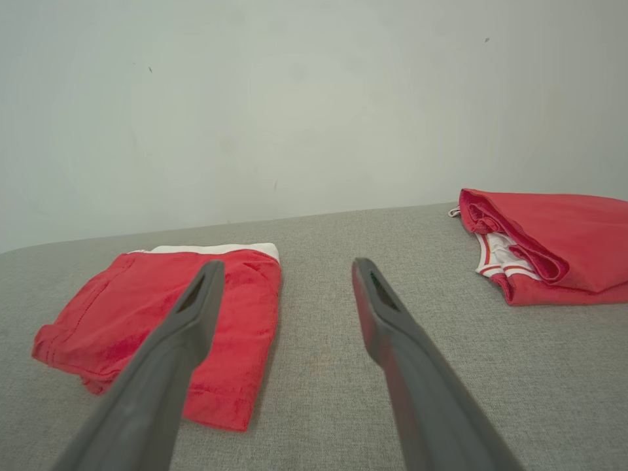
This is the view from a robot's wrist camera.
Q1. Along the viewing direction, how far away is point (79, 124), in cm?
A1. Around 63.0 cm.

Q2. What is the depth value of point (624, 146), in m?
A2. Around 0.584 m.

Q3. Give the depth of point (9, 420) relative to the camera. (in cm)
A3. Around 21.1 cm.

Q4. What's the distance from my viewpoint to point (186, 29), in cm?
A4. Around 55.4 cm.

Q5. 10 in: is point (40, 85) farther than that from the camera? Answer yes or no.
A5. Yes.

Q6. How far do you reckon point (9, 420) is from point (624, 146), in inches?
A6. Around 36.2 in.

